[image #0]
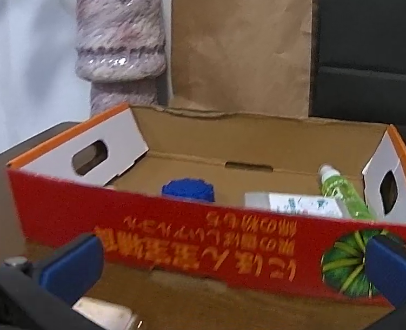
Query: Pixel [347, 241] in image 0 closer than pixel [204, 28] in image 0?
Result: Yep
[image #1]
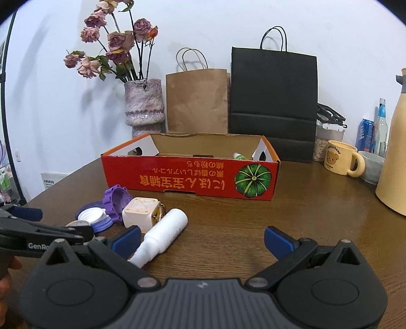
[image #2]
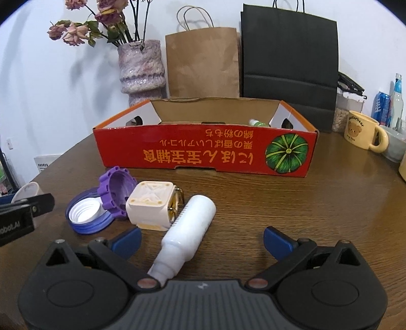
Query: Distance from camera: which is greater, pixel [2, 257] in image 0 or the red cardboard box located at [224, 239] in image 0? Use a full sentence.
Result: From the camera's viewpoint, the farther of pixel [2, 257] in image 0 and the red cardboard box located at [224, 239] in image 0 is pixel [2, 257] in image 0.
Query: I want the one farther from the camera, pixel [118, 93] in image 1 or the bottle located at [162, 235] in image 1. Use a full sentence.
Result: Ranking pixel [118, 93] in image 1 and the bottle located at [162, 235] in image 1 by depth, the farther comes out as pixel [118, 93] in image 1.
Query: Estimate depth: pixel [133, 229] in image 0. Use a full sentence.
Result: Measured from the camera, pixel [133, 229] in image 0 is 29.1 centimetres away.
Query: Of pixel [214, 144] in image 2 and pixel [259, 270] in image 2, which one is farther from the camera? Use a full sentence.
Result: Of the pair pixel [259, 270] in image 2 and pixel [214, 144] in image 2, the one farther out is pixel [214, 144] in image 2.
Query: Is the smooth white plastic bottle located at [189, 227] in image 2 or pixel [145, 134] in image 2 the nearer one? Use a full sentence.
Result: Comparing the smooth white plastic bottle located at [189, 227] in image 2 with pixel [145, 134] in image 2, the nearer to the camera is the smooth white plastic bottle located at [189, 227] in image 2.
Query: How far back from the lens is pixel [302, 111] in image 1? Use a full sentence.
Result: The camera sees pixel [302, 111] in image 1 at a depth of 45.4 centimetres.
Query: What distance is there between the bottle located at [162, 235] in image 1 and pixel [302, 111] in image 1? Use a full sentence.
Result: The bottle located at [162, 235] in image 1 and pixel [302, 111] in image 1 are 48.8 centimetres apart.
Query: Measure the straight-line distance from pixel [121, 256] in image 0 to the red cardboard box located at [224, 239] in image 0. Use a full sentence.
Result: The 3D distance between pixel [121, 256] in image 0 and the red cardboard box located at [224, 239] in image 0 comes to 9.1 centimetres.
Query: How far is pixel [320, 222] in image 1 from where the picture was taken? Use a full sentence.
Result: The camera sees pixel [320, 222] in image 1 at a depth of 24.7 centimetres.
